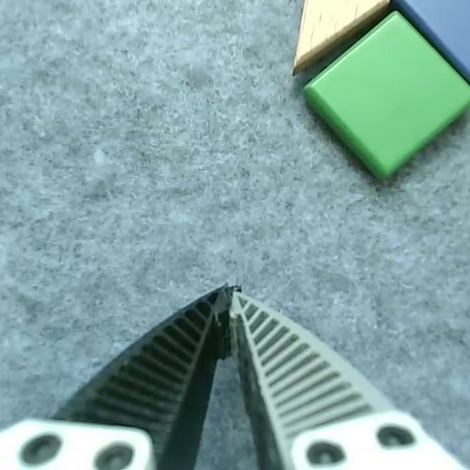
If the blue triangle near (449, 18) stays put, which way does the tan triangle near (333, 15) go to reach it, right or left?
Right
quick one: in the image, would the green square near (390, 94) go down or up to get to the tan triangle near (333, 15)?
Up
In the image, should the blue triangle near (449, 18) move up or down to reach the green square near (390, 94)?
Down
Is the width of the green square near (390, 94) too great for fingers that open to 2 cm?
Yes
